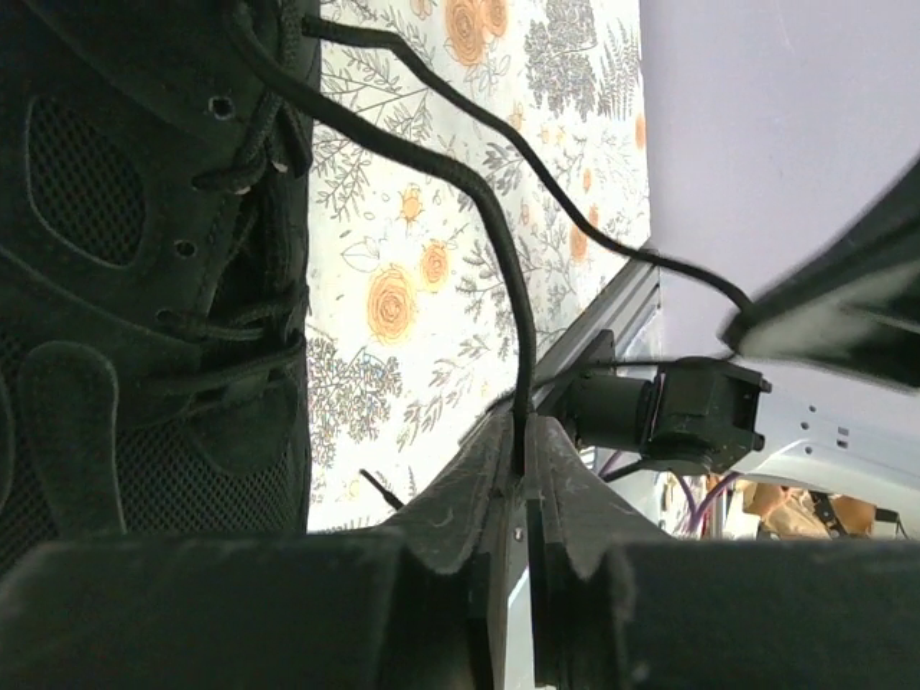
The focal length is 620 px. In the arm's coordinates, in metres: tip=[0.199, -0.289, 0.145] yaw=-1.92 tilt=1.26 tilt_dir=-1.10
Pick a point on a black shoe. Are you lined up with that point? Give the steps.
Black shoe: pixel (114, 147)
Spot straight below the gripper: (308, 405)
Error right in the image ≈ -0.060 m
Error up in the image ≈ 0.060 m
Image right, in the arm's axes = (cos(yaw), sin(yaw)) = (cos(-1.92), sin(-1.92)) = (-0.342, -0.940)
Image up, in the arm's axes = (-sin(yaw), cos(yaw)) = (0.940, -0.342)
Move = error right × image right + error up × image up = -0.060 × (-0.342, -0.940) + 0.060 × (0.940, -0.342) = (0.077, 0.036) m
Target = tip + move = (0.199, -0.289) + (0.077, 0.036) = (0.276, -0.253) m
Length of the move = √(0.077² + 0.036²) = 0.085 m
Lined up (within 0.02 m)? 0.085 ≥ 0.02, so no
